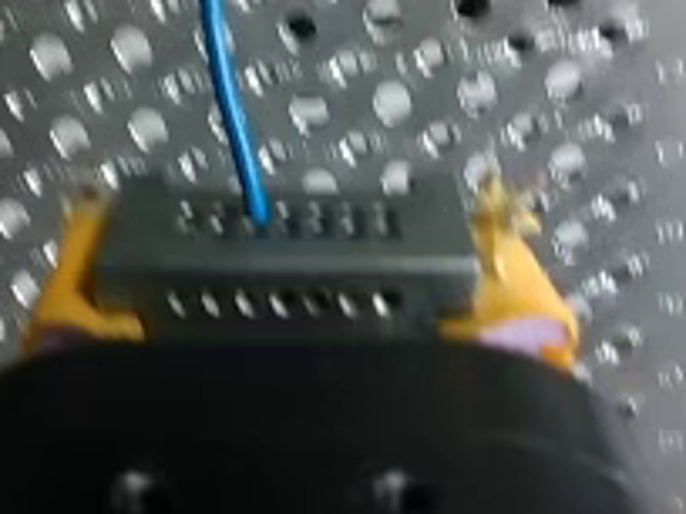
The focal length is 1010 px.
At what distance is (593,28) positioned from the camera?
0.25 metres

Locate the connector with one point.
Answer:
(290,270)

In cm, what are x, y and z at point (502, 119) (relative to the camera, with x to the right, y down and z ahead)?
(4.1, -3.5, 26.2)

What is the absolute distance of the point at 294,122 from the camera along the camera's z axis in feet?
0.88

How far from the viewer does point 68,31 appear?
0.27m

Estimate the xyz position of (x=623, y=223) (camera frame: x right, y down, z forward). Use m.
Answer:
(0.073, -0.009, 0.266)

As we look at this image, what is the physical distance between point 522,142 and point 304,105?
58 millimetres

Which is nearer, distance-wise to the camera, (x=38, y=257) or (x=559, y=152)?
(x=559, y=152)

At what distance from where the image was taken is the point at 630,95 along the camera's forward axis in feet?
0.84

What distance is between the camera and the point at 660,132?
259 millimetres

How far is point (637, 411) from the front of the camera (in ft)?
0.92

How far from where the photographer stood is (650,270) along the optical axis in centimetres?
26.9

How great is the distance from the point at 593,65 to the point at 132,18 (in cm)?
11.9

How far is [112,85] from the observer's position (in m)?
0.27

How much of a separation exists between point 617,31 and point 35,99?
0.15m

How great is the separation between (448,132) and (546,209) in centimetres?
3.3
